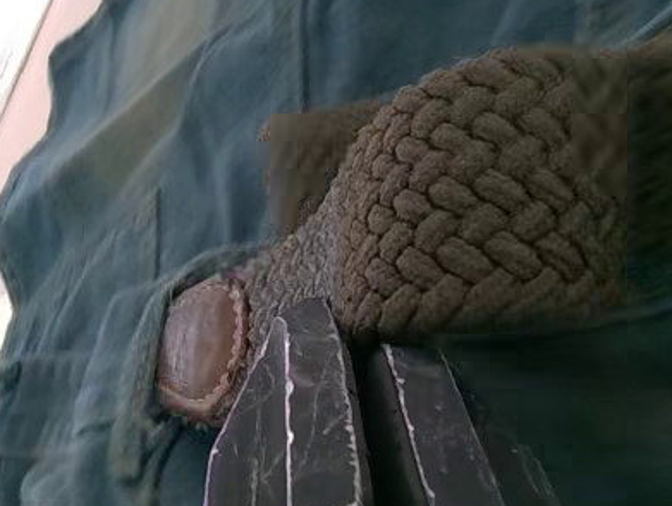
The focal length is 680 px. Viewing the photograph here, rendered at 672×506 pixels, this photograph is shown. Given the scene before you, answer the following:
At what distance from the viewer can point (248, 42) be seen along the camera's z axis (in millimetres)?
257

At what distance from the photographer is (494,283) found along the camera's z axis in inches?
3.05

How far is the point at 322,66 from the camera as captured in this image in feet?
0.686

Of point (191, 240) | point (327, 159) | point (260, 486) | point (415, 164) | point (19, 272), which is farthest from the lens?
point (19, 272)

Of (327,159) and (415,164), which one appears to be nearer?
(415,164)

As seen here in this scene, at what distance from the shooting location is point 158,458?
0.164 meters

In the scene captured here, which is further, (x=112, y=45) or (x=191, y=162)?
(x=112, y=45)

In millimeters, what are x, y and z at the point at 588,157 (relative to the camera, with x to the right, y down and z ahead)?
(31, -12, 86)

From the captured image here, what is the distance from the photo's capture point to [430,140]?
3.29 inches

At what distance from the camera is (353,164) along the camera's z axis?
9.5 centimetres

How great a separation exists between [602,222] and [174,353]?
9.7cm

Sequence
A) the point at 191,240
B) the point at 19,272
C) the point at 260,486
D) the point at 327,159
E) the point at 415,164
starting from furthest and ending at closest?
1. the point at 19,272
2. the point at 191,240
3. the point at 327,159
4. the point at 415,164
5. the point at 260,486

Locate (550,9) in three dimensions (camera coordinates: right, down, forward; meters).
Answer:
(0.047, -0.053, 0.150)

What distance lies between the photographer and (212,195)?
0.236 metres

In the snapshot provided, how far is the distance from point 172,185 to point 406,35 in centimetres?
12.3

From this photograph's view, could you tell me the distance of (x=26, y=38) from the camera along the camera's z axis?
619 millimetres

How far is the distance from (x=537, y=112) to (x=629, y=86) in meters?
0.022

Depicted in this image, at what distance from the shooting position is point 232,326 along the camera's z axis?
0.136 meters

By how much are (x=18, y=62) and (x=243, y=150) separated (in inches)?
19.29

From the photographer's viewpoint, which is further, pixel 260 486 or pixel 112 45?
pixel 112 45

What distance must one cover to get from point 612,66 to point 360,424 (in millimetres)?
62

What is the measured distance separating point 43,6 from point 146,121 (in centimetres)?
39.8

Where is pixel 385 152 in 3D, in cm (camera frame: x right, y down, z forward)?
(0.6, -1.3, 8.8)
